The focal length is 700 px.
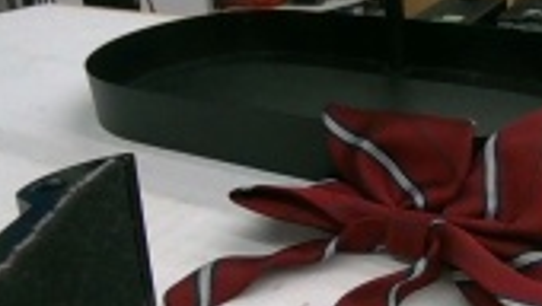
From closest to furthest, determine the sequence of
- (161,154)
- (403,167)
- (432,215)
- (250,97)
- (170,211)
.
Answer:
(432,215) < (403,167) < (170,211) < (161,154) < (250,97)

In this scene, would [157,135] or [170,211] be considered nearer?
[170,211]

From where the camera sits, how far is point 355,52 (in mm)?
451

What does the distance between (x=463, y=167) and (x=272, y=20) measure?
0.833 feet

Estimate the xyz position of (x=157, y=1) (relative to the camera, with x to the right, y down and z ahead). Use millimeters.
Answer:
(-399, -556, 2658)

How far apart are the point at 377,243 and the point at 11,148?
0.216 metres

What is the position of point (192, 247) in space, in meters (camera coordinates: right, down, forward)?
(-0.027, 0.034, 0.261)

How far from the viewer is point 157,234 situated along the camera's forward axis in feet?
0.901

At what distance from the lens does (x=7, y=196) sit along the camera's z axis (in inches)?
12.68

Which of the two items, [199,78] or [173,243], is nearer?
[173,243]

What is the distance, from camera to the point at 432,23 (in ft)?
1.358

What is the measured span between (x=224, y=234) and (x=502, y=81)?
201 mm

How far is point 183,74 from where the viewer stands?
45.8 centimetres

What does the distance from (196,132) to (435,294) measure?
15.3cm

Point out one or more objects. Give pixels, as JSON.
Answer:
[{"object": "dark red bow tie", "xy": [476, 208]}]

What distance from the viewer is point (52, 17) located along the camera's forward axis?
0.665 meters

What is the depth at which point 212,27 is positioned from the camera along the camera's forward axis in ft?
1.551

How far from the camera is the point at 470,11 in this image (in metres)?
1.800
